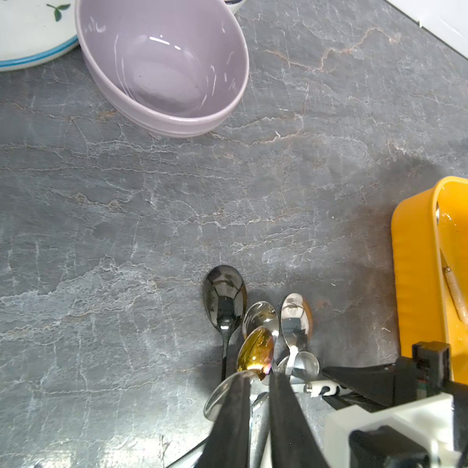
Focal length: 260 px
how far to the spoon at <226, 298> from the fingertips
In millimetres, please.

139

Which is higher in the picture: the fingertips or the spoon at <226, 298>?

the spoon at <226, 298>

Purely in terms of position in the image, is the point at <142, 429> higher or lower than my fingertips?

lower

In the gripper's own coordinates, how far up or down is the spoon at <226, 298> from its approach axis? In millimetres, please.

down 62

